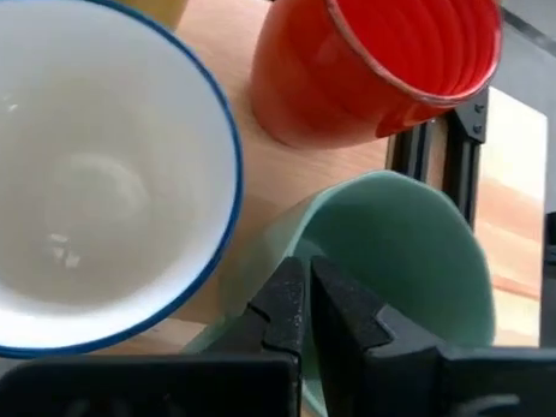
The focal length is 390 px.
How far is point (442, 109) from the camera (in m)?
0.144
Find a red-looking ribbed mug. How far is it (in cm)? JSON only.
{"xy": [395, 49], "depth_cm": 20.4}
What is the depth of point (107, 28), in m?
0.099
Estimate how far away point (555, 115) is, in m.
1.833
